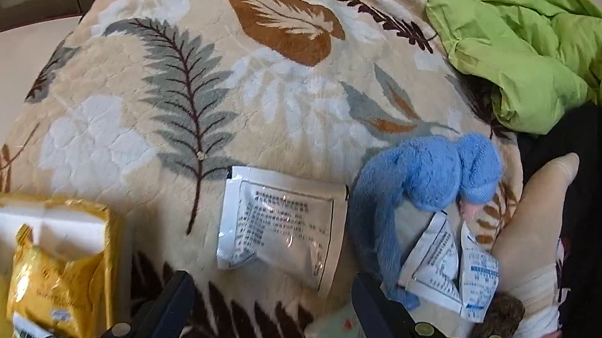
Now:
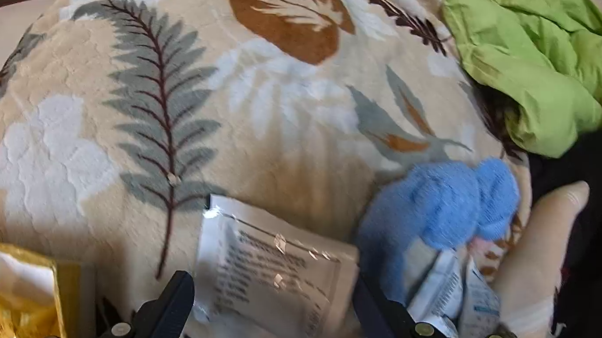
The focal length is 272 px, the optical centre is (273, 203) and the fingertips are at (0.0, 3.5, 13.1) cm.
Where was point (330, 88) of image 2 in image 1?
[325, 83]
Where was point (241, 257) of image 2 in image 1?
[257, 211]
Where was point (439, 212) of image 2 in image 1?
[421, 172]
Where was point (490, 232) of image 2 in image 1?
[476, 196]
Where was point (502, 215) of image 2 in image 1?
[486, 180]
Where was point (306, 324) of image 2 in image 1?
[312, 266]
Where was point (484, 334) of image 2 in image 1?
[484, 293]
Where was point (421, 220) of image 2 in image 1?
[406, 180]
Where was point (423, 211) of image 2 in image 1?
[406, 172]
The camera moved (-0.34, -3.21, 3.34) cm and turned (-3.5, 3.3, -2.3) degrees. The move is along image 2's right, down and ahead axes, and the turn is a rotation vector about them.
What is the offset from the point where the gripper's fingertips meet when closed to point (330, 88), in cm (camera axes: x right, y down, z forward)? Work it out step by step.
Match in image 1: (325, 83)
Lens distortion: too large to triangulate
Depth ≈ 17.4 cm
Right of the camera ≈ 4.0 cm
Down from the camera ≈ -8.0 cm
From the fingertips = (right, down, depth) - fingertips = (4.0, -8.0, 17.4) - (0.0, 3.5, 13.1) = (4.0, -11.5, 4.3) cm
Is that point where the fingertips would close? no
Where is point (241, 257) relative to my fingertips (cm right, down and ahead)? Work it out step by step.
Match in image 1: (257, 211)
Lens distortion: small
Without the rotation = (257, 211) rotated by (3.5, -3.3, 2.3) degrees = (241, 193)
Shift in y = 193 - 257 = -64 px
Pixels from centre = 193 - 203 = -10 px
Depth = (focal length × move down - pixels from centre × move ahead) / shift = (272 × (-3.21) - (-10) × 3.34) / (-64) = (-873.12 - (-33.4)) / (-64) = -839.72 / (-64) = 13.1 cm
Right of the camera = (x - centre x) × depth / focal length = (241 - 273) × 13.1 / 272 = -1.5 cm
Down from the camera = (y - centre y) × depth / focal length = (257 - 203) × 13.1 / 272 = 2.6 cm
From the fingertips = (right, down, depth) - fingertips = (-1.5, 2.6, 13.1) - (0.0, 3.5, 13.1) = (-1.5, -0.9, 0.0) cm
Is that point where the fingertips would close? yes
